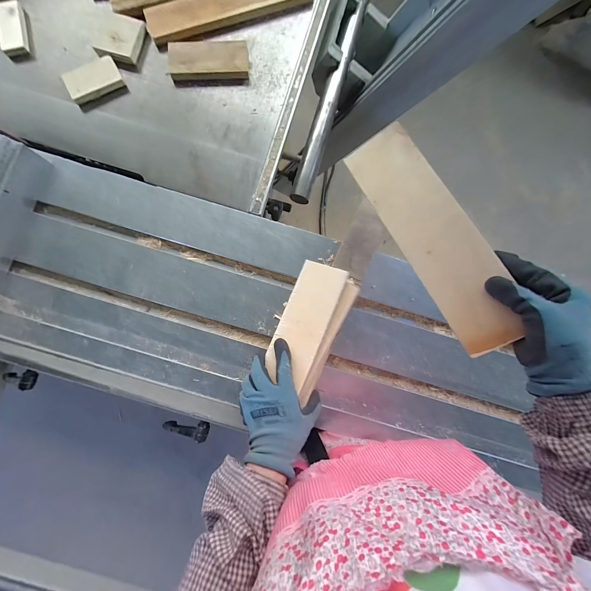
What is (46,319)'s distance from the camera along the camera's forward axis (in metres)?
0.446

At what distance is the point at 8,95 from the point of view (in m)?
0.488

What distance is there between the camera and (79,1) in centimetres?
49.7

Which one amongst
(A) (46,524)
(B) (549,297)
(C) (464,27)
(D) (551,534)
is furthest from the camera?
(A) (46,524)

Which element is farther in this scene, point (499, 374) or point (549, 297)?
point (499, 374)

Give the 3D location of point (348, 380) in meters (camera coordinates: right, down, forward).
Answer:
(0.090, 0.144, 0.452)

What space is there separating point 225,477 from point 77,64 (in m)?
0.717

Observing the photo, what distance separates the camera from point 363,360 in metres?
0.457

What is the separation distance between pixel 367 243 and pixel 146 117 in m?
0.457

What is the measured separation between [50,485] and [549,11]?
3021 mm

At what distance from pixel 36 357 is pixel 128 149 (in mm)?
383

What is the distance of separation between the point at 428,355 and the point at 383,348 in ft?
0.257

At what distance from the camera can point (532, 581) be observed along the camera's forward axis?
0.529ft

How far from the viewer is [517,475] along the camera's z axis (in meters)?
0.441

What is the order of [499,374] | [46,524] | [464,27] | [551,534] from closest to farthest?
[551,534], [464,27], [499,374], [46,524]

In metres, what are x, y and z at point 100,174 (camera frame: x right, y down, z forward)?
(-0.340, -0.210, 0.466)

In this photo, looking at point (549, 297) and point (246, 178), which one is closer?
point (549, 297)

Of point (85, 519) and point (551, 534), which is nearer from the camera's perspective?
point (551, 534)

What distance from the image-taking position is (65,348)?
1.454 ft

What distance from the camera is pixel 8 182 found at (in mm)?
414

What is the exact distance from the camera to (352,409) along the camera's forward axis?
0.450 m

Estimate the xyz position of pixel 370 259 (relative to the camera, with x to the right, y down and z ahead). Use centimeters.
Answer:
(13.0, -6.3, 46.3)

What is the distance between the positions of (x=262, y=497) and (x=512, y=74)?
215.7 cm
